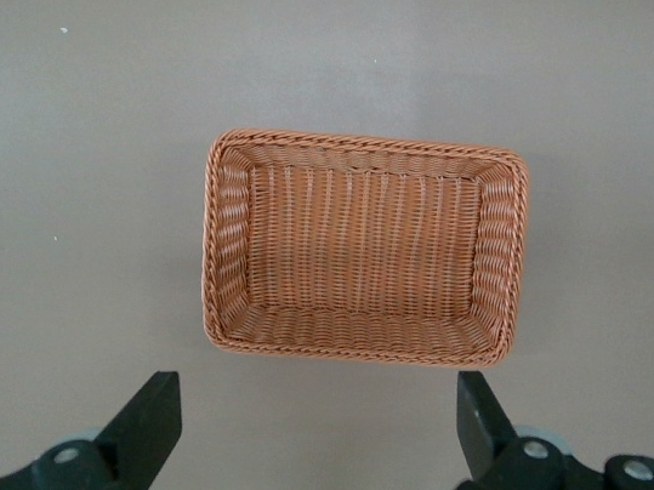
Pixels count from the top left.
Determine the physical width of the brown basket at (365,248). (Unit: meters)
0.239 m
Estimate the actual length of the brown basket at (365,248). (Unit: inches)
13.3 in
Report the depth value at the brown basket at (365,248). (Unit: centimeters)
56.3 cm
